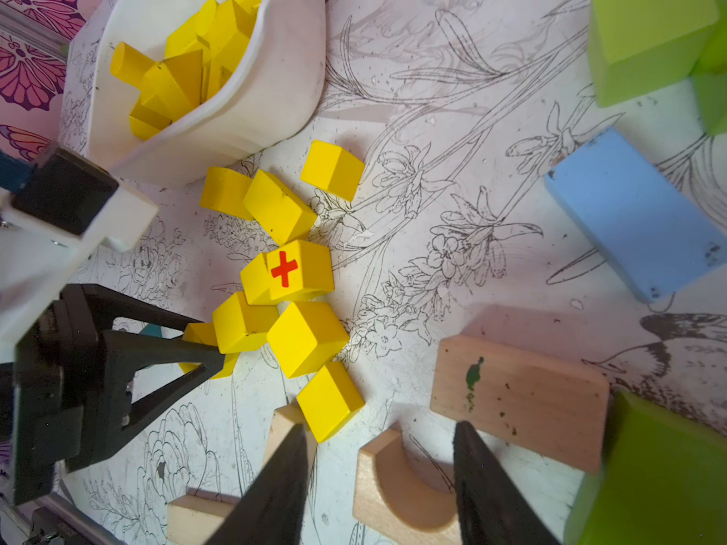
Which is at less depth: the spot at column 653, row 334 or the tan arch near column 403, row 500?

The closer one is the spot at column 653, row 334.

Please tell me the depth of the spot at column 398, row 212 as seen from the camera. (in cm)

Roughly 18.2 cm.

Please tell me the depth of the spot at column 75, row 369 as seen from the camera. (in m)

The spot at column 75, row 369 sits about 0.161 m away.

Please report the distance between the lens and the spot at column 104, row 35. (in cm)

About 29.9 cm.

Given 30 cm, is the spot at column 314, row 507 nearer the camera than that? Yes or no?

yes

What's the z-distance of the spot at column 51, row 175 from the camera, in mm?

Depth: 137 mm.

